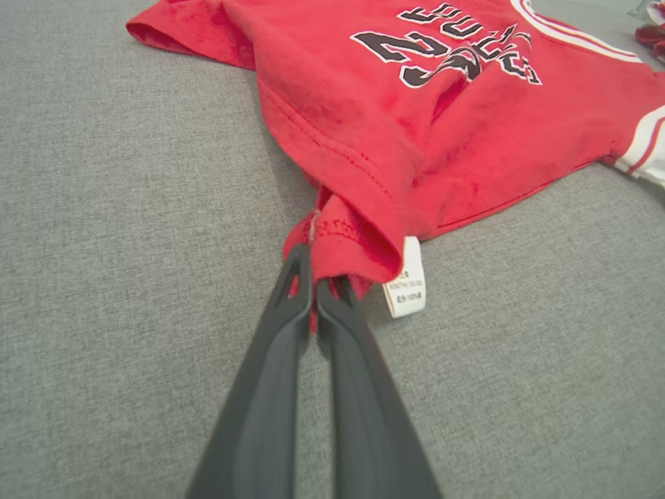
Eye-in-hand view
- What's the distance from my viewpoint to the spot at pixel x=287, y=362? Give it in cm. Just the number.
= 6.7
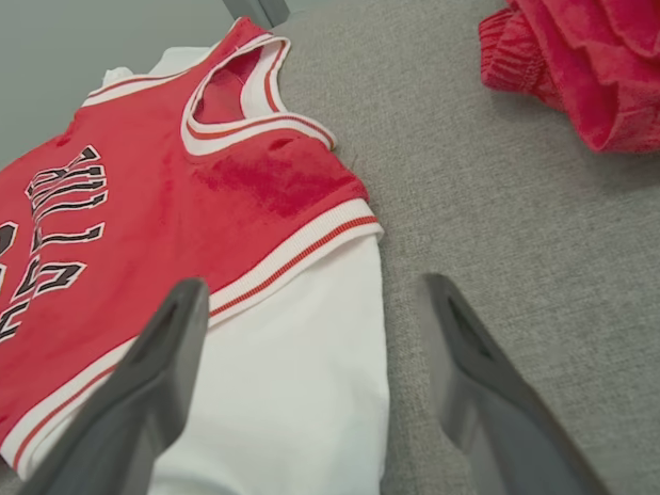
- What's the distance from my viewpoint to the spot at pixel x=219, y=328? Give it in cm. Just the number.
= 18.7
